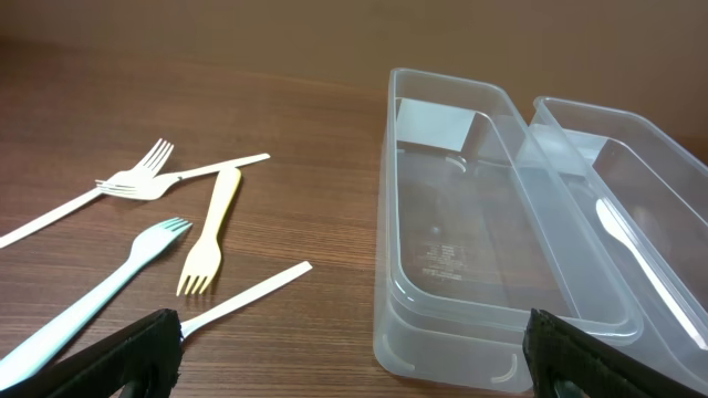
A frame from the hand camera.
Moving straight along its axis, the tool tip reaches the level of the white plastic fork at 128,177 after 24.1 cm.
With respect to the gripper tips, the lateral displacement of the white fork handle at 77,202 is 24.2 cm left.
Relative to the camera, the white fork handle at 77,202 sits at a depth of 31.2 cm.
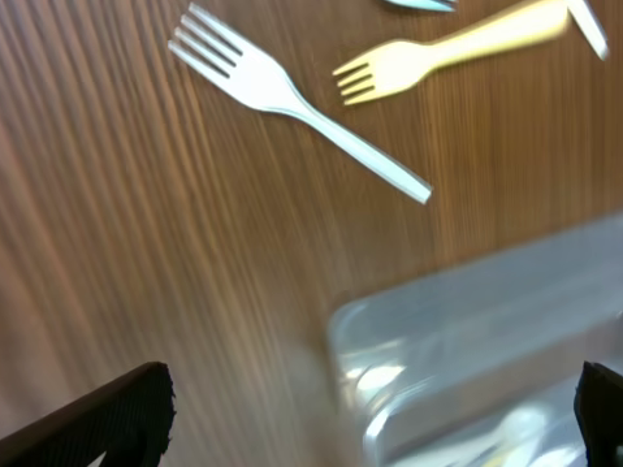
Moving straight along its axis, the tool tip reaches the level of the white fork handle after 17.7 cm.
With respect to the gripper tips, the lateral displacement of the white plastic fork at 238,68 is 6.7 cm left.
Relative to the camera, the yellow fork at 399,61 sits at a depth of 23.3 cm.
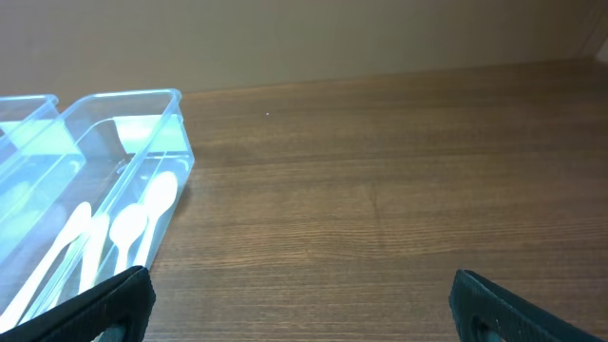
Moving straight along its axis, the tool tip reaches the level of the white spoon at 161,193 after 24.1 cm.
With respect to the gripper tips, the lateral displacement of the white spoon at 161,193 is 16.3 cm left.
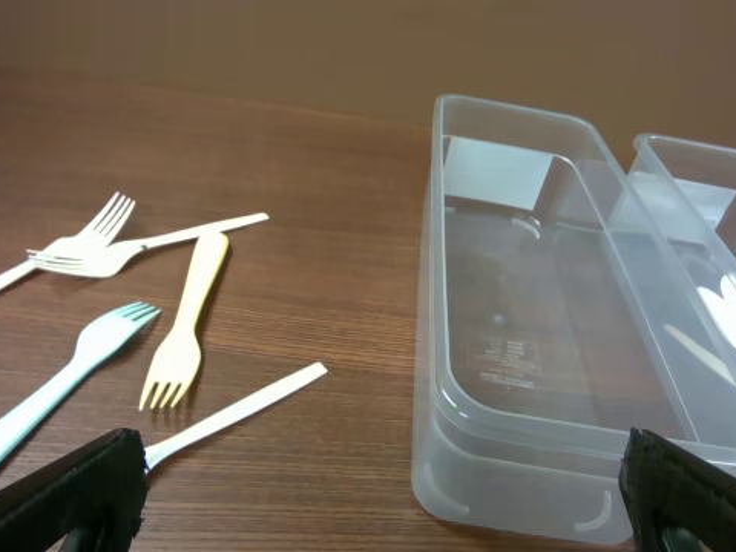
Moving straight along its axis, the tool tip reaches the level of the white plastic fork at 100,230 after 26.4 cm.
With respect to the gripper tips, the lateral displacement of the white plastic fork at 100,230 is 20.6 cm left.
